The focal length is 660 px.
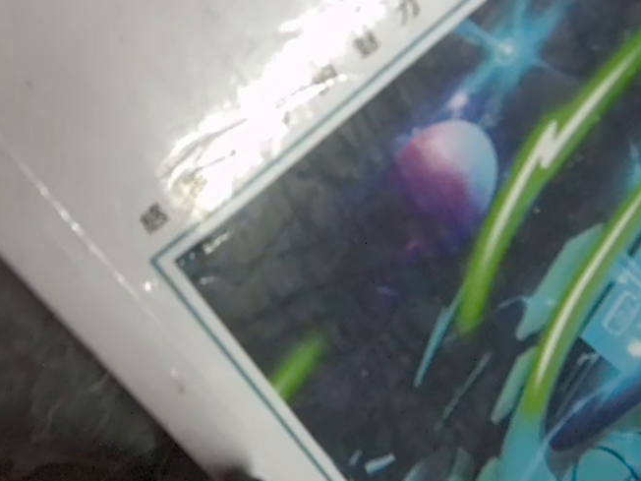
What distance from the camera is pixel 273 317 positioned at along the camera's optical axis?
0.303 feet

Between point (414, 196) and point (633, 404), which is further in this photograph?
point (633, 404)

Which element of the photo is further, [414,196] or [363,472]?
[363,472]

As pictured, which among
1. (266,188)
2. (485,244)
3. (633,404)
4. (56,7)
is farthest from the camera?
(633,404)

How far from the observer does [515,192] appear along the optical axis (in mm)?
103

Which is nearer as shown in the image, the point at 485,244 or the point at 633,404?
the point at 485,244

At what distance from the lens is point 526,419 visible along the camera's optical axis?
0.129 metres

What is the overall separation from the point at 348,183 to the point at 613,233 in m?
0.052

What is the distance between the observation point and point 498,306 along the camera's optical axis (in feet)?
0.370

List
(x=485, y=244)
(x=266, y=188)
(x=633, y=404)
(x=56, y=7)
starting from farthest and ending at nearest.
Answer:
(x=633, y=404) → (x=485, y=244) → (x=266, y=188) → (x=56, y=7)

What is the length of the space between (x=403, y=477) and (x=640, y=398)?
5.1 cm

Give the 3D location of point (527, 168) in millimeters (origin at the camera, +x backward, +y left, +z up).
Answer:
(-102, -29, 10)

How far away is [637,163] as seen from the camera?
0.369 feet

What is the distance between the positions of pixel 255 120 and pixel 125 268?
0.023 m

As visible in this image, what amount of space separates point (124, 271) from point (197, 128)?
0.019 m

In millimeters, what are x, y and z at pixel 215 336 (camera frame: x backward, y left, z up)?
(-89, 15, -12)

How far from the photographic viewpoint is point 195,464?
99 mm

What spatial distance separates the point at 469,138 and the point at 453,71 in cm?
1.0

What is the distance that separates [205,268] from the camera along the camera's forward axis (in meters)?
0.084

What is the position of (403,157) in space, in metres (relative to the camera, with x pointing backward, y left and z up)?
(-0.090, -0.010, 0.011)

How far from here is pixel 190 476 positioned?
100mm

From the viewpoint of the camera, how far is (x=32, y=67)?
62 millimetres
